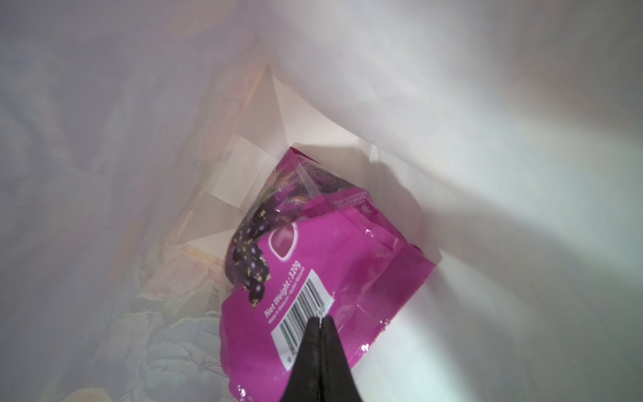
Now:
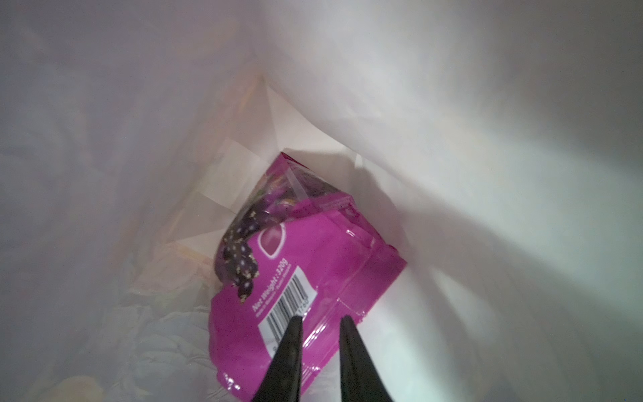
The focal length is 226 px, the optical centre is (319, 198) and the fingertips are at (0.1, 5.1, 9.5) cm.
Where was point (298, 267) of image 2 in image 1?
[312, 270]
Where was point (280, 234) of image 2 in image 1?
[292, 234]
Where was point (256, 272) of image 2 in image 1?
[268, 275]
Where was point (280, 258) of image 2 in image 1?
[293, 260]
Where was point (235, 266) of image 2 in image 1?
[246, 268]
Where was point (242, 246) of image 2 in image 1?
[252, 248]
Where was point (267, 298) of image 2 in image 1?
[279, 303]
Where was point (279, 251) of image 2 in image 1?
[291, 253]
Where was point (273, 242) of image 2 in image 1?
[285, 243]
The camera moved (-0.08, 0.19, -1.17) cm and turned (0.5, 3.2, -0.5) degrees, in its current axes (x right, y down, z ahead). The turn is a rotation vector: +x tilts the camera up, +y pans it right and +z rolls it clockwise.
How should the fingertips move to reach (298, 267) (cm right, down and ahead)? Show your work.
Same point in image 1: (312, 270)
Lens distortion: small
Without the rotation = (312, 270) rotated by (-0.5, -3.2, 0.5) degrees = (299, 272)
Shift in y = 272 - 267 = 5 px, too small to triangulate
Depth ~ 15.7 cm
Right of the camera ~ -1.5 cm
Down from the camera ~ 4.5 cm
From the fingertips = (right, down, depth) - fingertips = (-1.5, 4.5, 15.7) - (0.1, 5.1, 9.5) = (-1.6, -0.6, 6.2) cm
Between the fingers? no
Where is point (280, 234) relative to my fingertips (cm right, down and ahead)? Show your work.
Same point in image 1: (292, 234)
Lens distortion: small
Without the rotation = (292, 234) rotated by (-0.5, -3.2, 0.5) degrees = (279, 236)
Shift in y = 236 - 234 = 2 px, too small to triangulate
Depth ~ 16.7 cm
Right of the camera ~ -2.9 cm
Down from the camera ~ 2.5 cm
From the fingertips = (right, down, depth) - fingertips = (-2.9, 2.5, 16.7) - (0.1, 5.1, 9.5) = (-3.0, -2.6, 7.2) cm
Between the fingers? no
